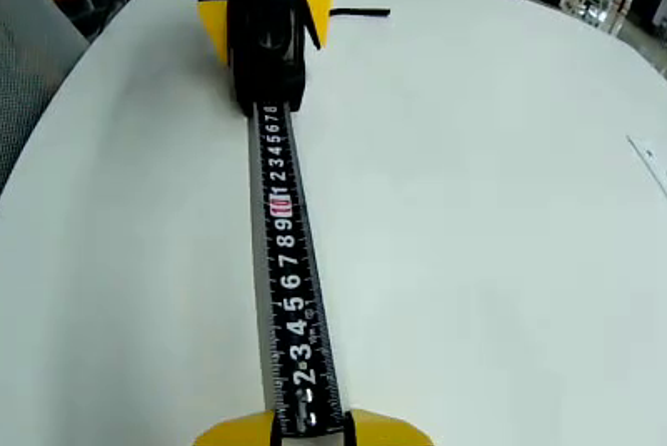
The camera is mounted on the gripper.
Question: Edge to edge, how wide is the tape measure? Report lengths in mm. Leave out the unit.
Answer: 23

